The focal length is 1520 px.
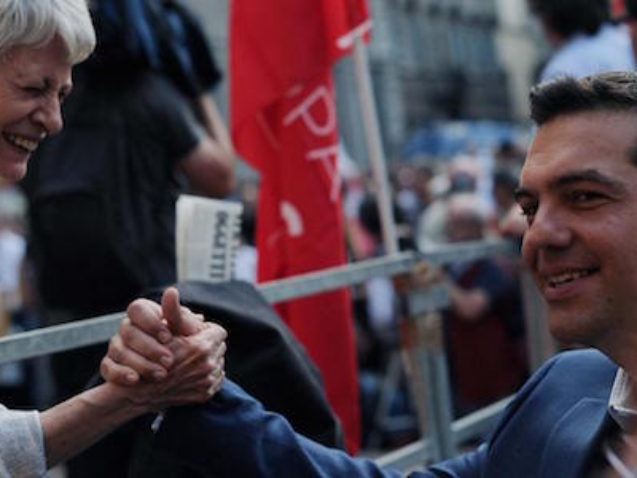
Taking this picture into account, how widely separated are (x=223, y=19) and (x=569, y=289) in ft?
82.2

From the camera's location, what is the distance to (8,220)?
14814 millimetres

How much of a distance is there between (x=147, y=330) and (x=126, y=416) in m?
0.18

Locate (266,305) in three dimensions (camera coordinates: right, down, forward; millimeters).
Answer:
(-107, 137, 3150)

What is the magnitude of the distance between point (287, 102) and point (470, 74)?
52517mm

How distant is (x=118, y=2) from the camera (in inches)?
173

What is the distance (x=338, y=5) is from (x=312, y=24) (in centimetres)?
10

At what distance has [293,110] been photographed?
4457 millimetres

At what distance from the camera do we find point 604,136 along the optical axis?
8.12 feet

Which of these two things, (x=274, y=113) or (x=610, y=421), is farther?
(x=274, y=113)

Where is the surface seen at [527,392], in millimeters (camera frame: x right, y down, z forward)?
(360, 264, 2622)

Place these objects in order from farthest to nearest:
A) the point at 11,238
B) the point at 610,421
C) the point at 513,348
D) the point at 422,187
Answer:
the point at 422,187
the point at 11,238
the point at 513,348
the point at 610,421

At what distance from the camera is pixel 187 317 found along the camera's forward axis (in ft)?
8.40

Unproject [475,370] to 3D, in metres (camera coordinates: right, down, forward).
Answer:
(0.78, 0.65, 7.56)

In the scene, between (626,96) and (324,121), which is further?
(324,121)

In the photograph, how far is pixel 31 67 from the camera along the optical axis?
9.08ft

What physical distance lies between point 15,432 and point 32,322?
7122 millimetres

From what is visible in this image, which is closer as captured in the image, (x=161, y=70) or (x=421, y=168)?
(x=161, y=70)

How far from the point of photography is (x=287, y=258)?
4492mm

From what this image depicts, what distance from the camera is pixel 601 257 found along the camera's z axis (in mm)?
2425

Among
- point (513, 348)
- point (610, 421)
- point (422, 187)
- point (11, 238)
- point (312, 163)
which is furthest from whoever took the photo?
point (422, 187)

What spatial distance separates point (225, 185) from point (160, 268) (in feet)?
1.06

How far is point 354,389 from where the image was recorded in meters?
4.36
